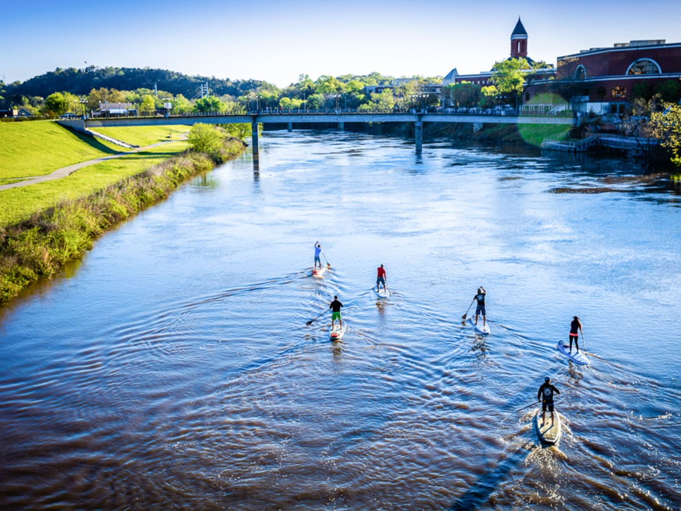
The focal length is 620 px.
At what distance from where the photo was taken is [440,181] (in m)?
73.0

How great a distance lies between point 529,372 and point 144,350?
50.1ft

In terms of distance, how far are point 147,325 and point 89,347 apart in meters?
2.87

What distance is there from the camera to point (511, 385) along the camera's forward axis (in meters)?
22.0

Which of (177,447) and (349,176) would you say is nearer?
(177,447)

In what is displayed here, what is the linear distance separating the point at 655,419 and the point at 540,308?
1037 cm

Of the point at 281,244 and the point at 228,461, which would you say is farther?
the point at 281,244

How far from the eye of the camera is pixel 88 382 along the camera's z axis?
2300cm

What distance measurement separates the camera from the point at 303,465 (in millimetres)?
17641

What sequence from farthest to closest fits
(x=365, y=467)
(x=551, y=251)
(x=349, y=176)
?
(x=349, y=176)
(x=551, y=251)
(x=365, y=467)

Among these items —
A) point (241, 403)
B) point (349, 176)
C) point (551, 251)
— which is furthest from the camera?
point (349, 176)

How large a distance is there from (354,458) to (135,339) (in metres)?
12.9

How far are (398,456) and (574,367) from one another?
28.9ft

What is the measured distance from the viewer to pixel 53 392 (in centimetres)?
2234

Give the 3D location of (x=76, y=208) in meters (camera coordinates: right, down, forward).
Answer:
(-19.31, -3.46, 45.62)

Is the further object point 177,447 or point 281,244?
point 281,244

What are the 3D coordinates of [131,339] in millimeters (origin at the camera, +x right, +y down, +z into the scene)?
(-8948, 3591, 26781)

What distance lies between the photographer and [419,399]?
21.1 m

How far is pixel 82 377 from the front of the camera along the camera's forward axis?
23406mm

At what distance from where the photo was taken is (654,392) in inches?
840

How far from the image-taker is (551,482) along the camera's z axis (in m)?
16.6

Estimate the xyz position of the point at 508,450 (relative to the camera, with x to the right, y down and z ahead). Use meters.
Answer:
(4.85, 5.64, 18.05)

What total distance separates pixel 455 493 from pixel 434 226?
32811 millimetres
